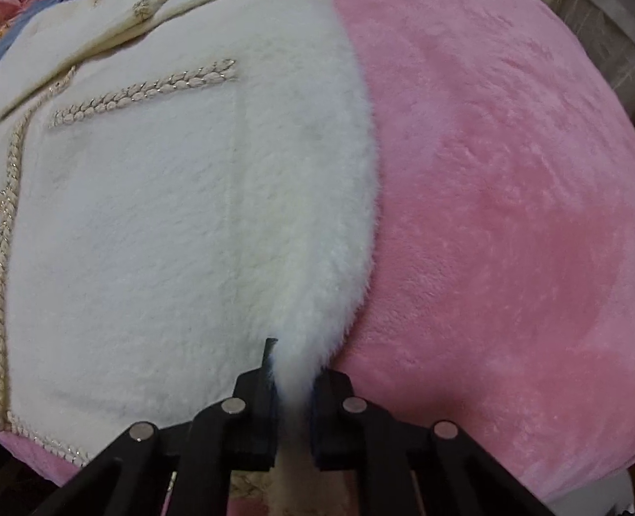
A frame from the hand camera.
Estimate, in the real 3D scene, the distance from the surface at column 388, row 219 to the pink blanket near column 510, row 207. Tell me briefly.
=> It's about 60 millimeters.
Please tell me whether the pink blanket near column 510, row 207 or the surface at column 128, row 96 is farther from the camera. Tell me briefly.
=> The surface at column 128, row 96 is the farther one.
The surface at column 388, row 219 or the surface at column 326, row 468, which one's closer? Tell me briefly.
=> The surface at column 326, row 468, I think.
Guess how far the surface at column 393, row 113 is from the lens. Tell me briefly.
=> Estimated at 129 millimeters.
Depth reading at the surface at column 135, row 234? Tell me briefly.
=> Depth: 117 millimeters.
